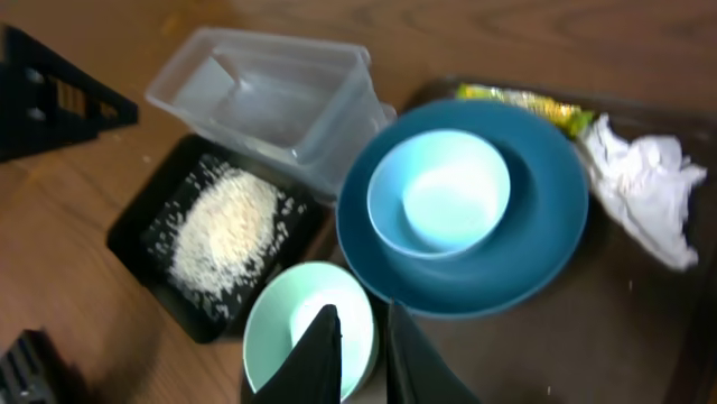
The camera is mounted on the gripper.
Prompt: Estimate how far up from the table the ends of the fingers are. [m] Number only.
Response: 0.225

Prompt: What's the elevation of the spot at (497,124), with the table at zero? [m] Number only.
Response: 0.033

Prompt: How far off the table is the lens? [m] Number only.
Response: 0.317

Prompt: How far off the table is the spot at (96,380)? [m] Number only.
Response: 0.000

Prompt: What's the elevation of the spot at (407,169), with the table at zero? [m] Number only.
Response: 0.031

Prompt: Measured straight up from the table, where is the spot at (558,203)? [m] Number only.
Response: 0.027

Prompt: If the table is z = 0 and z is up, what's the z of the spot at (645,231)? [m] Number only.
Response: 0.016

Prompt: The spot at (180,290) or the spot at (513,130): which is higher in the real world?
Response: spot at (513,130)

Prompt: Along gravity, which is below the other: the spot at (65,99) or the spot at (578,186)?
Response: spot at (578,186)

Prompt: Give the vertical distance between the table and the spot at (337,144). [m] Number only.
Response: 0.065

